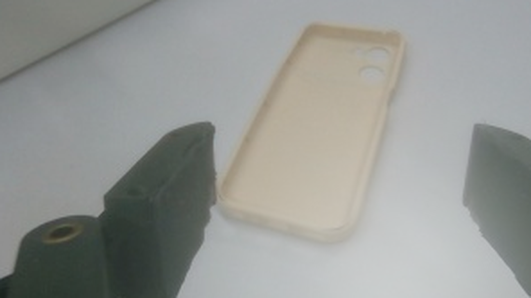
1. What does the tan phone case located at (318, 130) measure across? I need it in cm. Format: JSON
{"result_cm": 8.6}
